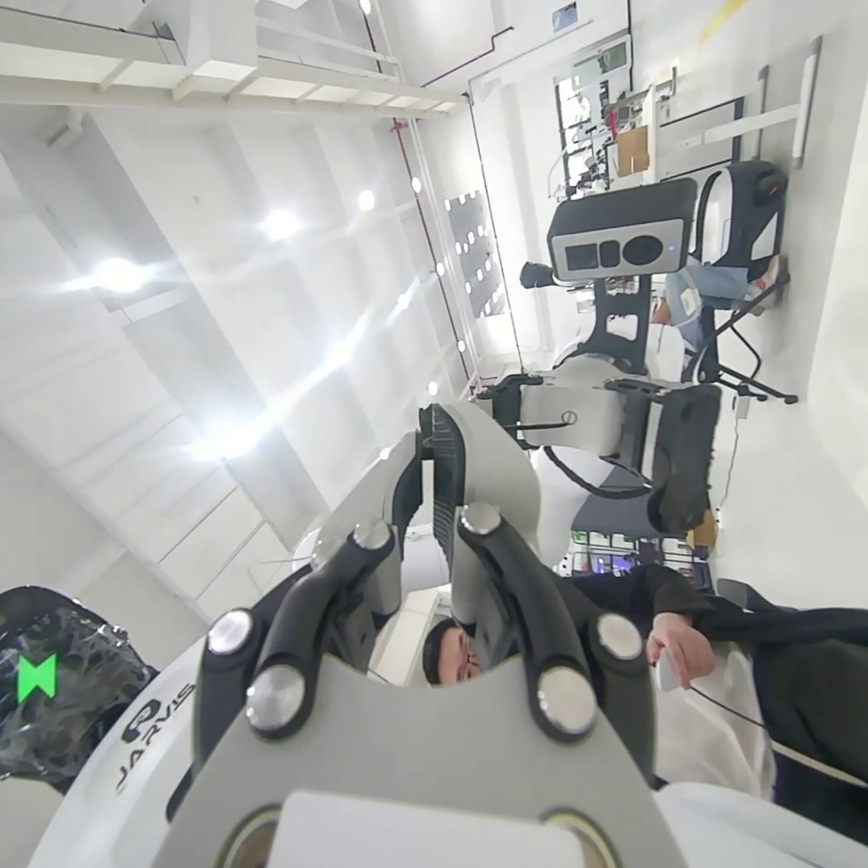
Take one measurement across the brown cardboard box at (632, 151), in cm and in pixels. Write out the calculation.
Physical span ≈ 24.5 cm
Edge pixels: (632, 130), (634, 173)
Apparent span = √((634 - 632)² + (173 - 130)²) = 43 px
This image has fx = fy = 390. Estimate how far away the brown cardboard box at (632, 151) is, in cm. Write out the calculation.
Depth = focal length · physical span / apparent span = 390 · 24.5 / 43 = 222.2 cm
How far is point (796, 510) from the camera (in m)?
2.155
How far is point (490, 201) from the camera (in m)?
5.990
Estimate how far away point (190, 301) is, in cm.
399.4
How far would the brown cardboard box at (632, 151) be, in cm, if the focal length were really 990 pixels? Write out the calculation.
Depth = focal length · physical span / apparent span = 990 · 24.5 / 43 = 564.1 cm
